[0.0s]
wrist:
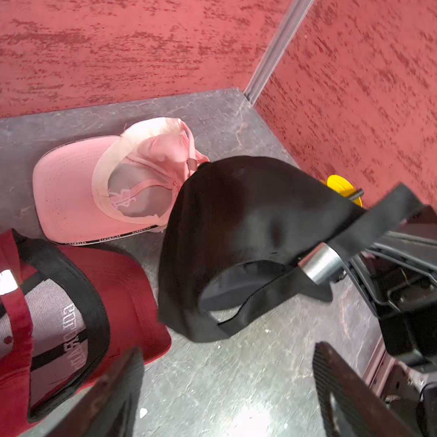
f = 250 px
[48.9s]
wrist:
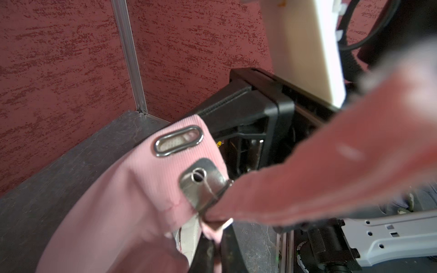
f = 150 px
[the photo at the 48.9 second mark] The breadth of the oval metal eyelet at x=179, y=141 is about 1 cm.
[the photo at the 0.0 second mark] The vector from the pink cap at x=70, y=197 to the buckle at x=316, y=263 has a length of 38 cm.
